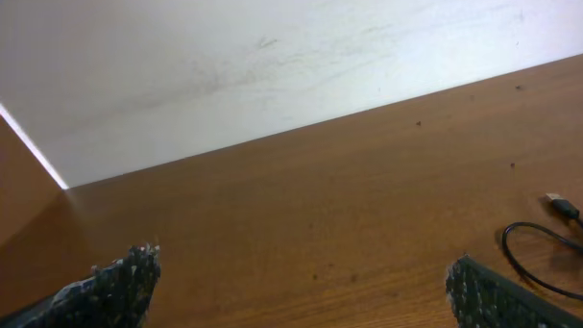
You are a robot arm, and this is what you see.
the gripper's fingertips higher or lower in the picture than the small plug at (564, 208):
Lower.
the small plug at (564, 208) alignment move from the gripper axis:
24.6 cm to the right / 9.8 cm down.
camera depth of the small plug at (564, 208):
29.5 cm.
